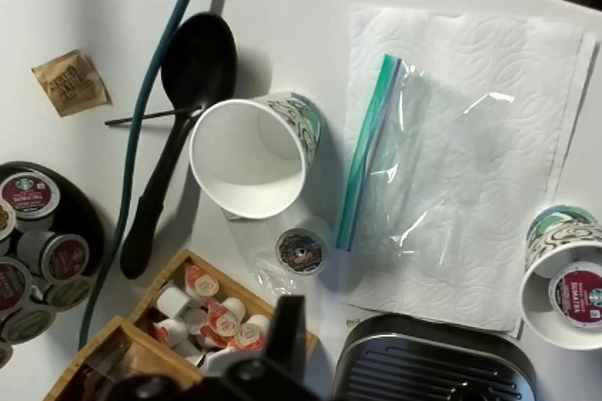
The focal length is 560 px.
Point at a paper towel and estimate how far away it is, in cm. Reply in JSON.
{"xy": [514, 118], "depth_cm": 46.9}
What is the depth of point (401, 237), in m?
0.536
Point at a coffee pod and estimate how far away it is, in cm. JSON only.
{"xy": [583, 295], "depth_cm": 41.8}
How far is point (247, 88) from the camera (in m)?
0.505
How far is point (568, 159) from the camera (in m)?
0.479
